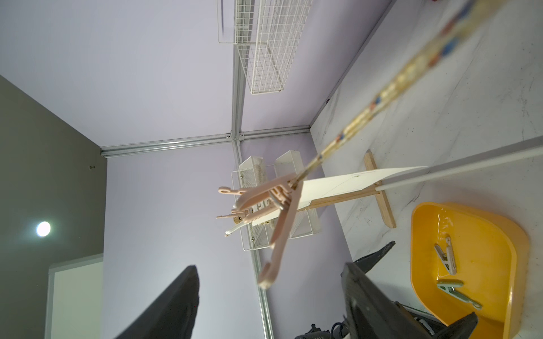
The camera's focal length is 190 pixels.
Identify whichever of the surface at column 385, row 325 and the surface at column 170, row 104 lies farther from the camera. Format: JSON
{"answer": "surface at column 170, row 104"}
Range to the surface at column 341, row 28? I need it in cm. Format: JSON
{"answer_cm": 54.7}
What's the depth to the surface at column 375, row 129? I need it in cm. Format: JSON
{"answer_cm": 59.0}
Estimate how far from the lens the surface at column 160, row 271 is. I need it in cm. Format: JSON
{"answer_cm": 70.6}
